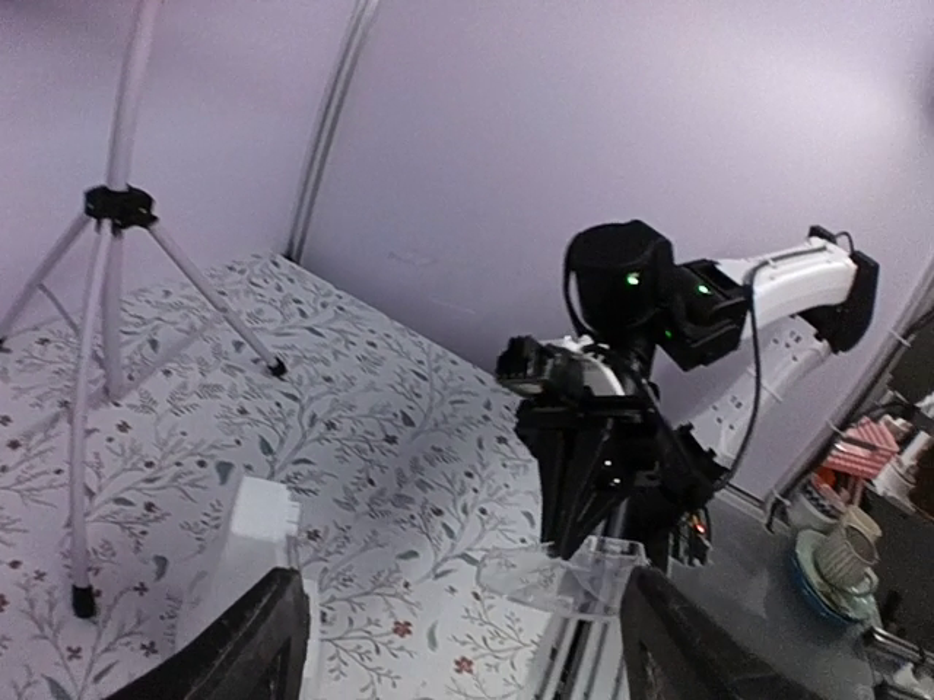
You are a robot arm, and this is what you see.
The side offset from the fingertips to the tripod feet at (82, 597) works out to 28.7 centimeters to the left.
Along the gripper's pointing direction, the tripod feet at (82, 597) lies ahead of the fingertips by 9.3 centimeters.
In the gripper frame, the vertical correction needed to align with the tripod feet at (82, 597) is 19.8 centimeters down.
